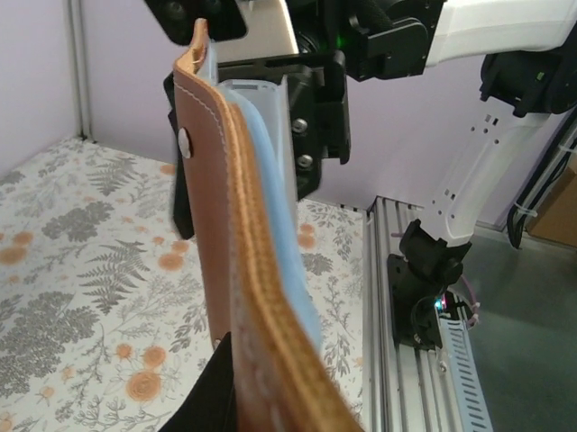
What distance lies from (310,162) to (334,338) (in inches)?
16.69

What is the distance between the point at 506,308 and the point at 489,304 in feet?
0.097

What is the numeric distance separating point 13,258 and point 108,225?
0.503 feet

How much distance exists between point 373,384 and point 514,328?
0.292 metres

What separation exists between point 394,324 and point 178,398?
1.104 feet

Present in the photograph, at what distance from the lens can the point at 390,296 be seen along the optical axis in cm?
66.3

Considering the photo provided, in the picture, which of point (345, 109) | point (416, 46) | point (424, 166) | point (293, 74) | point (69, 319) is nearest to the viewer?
point (293, 74)

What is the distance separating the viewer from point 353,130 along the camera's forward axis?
84.8 cm

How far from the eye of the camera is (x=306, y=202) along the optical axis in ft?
2.775

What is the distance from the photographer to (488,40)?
0.339 metres

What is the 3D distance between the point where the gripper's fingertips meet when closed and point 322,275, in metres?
0.584

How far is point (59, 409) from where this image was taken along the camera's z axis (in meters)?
0.405

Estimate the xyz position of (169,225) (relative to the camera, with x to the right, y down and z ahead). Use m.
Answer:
(-0.217, 0.017, 0.692)

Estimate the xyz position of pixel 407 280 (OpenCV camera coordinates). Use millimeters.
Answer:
(186, 101, 631)

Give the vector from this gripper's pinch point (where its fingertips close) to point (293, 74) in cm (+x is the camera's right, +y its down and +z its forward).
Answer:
(0.8, -10.4, 9.8)

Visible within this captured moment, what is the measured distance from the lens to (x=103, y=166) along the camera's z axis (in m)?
0.794

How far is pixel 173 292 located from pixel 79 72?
0.590m

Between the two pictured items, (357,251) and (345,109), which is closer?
(345,109)

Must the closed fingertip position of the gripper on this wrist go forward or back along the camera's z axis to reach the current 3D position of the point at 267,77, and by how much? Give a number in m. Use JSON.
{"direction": "forward", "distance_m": 0.096}

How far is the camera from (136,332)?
1.649 feet

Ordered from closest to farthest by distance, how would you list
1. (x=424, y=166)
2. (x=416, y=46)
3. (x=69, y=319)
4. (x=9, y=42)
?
1. (x=416, y=46)
2. (x=69, y=319)
3. (x=9, y=42)
4. (x=424, y=166)

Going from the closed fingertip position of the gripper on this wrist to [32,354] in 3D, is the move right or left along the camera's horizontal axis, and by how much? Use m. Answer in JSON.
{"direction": "left", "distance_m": 0.305}

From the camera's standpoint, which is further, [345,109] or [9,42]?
[9,42]

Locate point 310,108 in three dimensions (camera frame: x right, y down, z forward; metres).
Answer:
(0.011, -0.054, 0.196)

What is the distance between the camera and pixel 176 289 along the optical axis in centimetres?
57.8

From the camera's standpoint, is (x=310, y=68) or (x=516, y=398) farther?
(x=516, y=398)

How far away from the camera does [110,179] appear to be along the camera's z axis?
0.764m
